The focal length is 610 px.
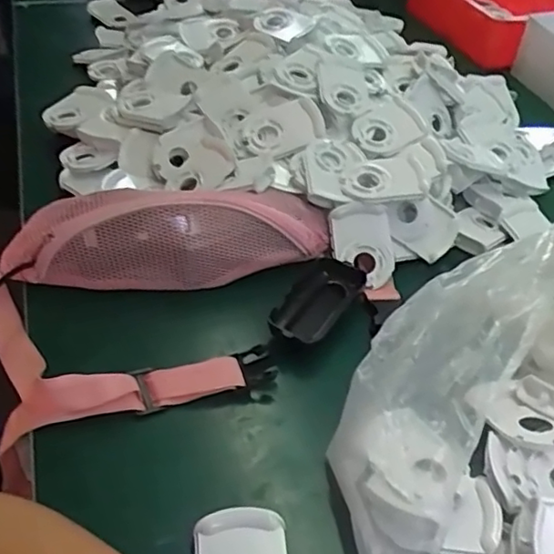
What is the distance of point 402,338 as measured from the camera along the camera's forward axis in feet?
1.582

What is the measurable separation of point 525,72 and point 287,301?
2.098 feet

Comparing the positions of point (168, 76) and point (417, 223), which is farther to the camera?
point (168, 76)

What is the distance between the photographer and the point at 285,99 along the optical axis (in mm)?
660

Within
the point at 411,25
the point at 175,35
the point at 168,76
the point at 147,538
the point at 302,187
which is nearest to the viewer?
the point at 147,538

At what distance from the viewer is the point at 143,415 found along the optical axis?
46.3 centimetres

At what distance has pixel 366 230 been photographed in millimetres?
594

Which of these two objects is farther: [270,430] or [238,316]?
[238,316]

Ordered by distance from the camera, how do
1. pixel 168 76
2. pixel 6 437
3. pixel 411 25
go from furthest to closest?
pixel 411 25, pixel 168 76, pixel 6 437

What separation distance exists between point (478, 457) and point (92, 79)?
645mm

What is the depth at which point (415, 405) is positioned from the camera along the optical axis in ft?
1.468

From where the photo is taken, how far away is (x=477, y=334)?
0.473 meters

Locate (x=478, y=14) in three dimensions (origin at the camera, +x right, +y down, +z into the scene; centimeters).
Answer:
(33.5, -43.6, 102.8)

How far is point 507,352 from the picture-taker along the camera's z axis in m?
0.446

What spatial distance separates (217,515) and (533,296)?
0.288m

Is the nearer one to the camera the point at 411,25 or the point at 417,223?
the point at 417,223

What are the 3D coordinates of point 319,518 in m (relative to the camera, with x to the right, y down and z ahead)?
(0.029, 0.167, 0.426)

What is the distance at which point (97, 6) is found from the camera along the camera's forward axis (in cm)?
94.8

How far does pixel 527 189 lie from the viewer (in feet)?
2.390

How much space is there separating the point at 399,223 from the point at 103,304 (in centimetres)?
29.4

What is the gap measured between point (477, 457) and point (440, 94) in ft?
1.549

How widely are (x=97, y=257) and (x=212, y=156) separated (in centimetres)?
17.3

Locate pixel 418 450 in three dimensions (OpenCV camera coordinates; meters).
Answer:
(0.101, 0.124, 0.439)
